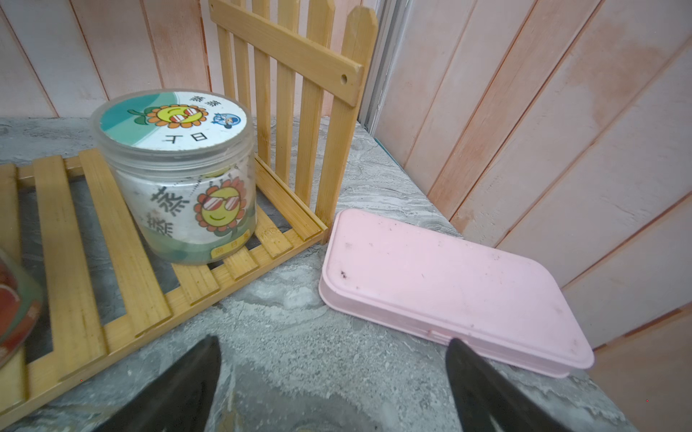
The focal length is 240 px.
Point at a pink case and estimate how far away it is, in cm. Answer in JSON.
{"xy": [419, 281], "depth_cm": 19.0}
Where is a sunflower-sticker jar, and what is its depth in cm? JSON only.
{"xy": [174, 138], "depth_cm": 12.9}
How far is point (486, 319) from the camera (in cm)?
17.7
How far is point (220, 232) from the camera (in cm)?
16.8
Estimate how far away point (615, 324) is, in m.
0.217
